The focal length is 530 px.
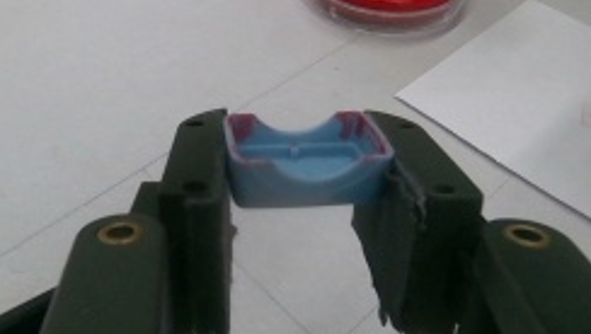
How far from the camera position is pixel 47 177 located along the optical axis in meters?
0.182

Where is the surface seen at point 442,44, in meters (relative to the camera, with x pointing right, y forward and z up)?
(0.065, 0.246, 0.055)

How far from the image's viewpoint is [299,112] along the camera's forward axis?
211mm

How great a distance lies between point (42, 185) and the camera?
18.0 centimetres

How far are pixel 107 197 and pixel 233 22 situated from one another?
110 mm

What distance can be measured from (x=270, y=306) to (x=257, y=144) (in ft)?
0.294

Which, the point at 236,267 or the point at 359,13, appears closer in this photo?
the point at 236,267

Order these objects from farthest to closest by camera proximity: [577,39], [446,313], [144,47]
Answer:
[577,39] > [144,47] > [446,313]

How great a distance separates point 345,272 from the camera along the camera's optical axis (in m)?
0.166

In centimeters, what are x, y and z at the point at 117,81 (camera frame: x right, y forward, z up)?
(-7.4, 21.8, 3.6)

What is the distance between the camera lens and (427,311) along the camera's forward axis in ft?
0.227

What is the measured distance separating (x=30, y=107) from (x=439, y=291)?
0.618 feet

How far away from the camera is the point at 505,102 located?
0.221m

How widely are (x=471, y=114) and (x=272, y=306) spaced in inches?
4.52

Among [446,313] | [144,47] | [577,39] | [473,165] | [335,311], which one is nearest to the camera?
[446,313]

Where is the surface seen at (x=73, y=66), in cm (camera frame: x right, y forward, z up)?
(-9.5, 22.2, 4.3)

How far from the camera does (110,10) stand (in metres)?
0.249

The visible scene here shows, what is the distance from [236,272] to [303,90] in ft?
0.291

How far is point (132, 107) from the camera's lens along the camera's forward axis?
0.208 metres

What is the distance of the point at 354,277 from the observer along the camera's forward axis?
0.165 m

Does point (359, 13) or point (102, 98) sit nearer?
point (102, 98)

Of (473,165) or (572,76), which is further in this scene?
(572,76)

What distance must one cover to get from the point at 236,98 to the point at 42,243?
9.3 centimetres
